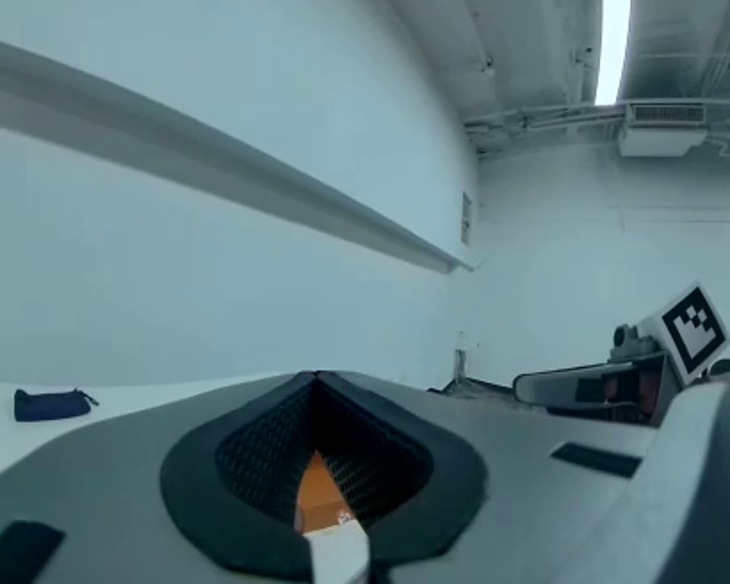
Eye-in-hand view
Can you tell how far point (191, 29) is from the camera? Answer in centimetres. about 43.1 cm
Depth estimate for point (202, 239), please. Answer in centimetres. about 76.1 cm
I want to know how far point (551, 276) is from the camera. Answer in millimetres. about 2996 mm
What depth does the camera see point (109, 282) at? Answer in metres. about 0.545 m
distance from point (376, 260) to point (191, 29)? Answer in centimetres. about 146.8 cm
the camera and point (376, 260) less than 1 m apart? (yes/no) no
